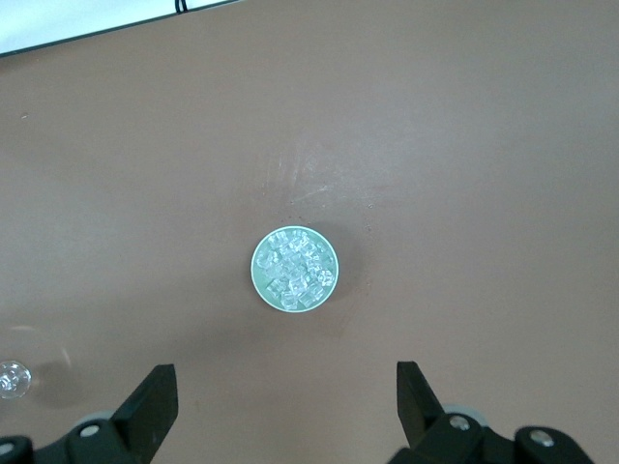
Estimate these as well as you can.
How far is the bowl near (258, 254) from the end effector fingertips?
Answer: 42 centimetres
